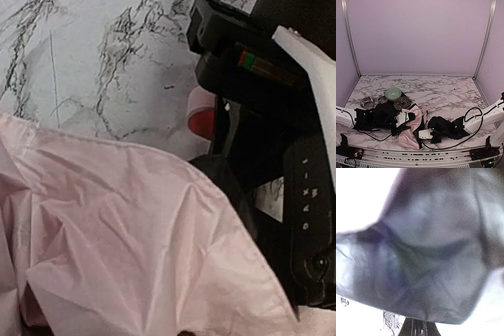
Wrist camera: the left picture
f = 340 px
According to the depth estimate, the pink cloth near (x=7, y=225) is 8.8 centimeters from the camera.
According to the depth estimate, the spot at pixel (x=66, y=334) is 6.7 centimeters from the camera.
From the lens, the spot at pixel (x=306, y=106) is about 12.7 centimeters away.
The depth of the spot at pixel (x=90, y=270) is 7.4 centimeters.
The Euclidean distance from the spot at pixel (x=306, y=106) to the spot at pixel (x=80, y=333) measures 11.3 centimeters.
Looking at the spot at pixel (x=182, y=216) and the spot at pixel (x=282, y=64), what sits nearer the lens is the spot at pixel (x=182, y=216).
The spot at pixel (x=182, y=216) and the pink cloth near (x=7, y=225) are 5.0 centimeters apart.
